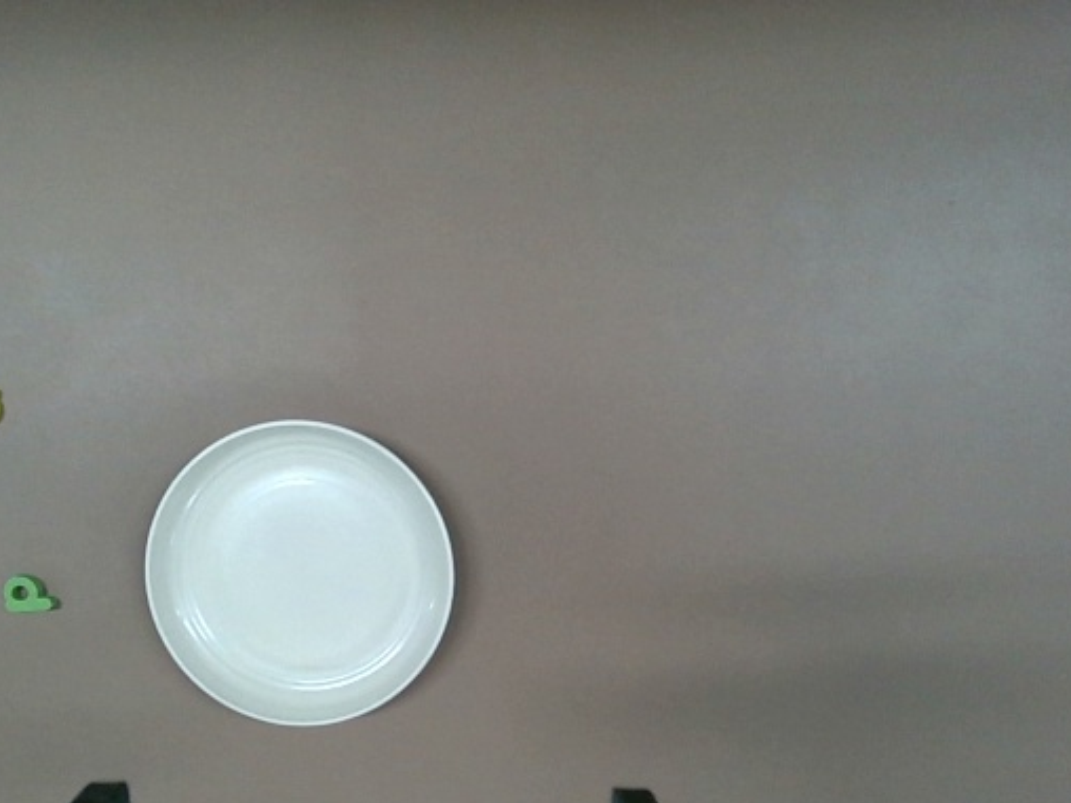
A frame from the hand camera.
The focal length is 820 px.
### Please tell me the depth of the plate located at x=296, y=553 as seen from the camera.
A) 26.0 cm
B) 53.8 cm
B) 53.8 cm

### width of the plate located at x=296, y=553?
A) 65.2 cm
B) 19.8 cm
C) 118.2 cm
D) 35.9 cm
B) 19.8 cm

